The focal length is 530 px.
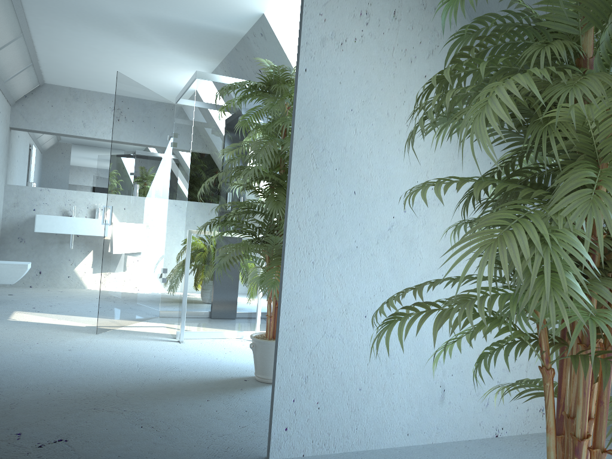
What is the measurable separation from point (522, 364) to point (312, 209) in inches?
52.6

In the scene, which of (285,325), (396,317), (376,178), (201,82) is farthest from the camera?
(376,178)

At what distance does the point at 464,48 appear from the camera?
1.36m

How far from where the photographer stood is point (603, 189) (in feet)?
3.87

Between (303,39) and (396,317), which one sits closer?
(396,317)

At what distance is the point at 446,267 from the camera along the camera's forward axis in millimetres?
2383

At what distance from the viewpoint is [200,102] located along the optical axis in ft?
6.42

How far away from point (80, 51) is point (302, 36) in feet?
2.69

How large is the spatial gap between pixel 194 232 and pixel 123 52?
26.6 inches

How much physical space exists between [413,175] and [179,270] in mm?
1070

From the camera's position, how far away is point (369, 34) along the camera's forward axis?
221 centimetres

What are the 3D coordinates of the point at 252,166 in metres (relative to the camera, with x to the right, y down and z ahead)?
(-0.21, -0.24, 2.04)

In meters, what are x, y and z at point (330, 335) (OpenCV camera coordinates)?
(0.10, 0.43, 2.17)

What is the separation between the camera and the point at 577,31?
1.25 m

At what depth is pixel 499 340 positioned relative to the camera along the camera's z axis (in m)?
1.35

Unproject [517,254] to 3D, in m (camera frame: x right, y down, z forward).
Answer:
(0.36, 0.04, 0.91)

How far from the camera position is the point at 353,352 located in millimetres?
2208

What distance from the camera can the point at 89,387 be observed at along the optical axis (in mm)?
1830

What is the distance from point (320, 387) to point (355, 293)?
0.41 meters

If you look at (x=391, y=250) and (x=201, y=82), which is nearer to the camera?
(x=201, y=82)

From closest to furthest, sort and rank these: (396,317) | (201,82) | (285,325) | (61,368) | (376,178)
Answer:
(396,317)
(61,368)
(201,82)
(285,325)
(376,178)

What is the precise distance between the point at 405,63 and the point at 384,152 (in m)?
0.40

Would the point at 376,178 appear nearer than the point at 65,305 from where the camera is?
No
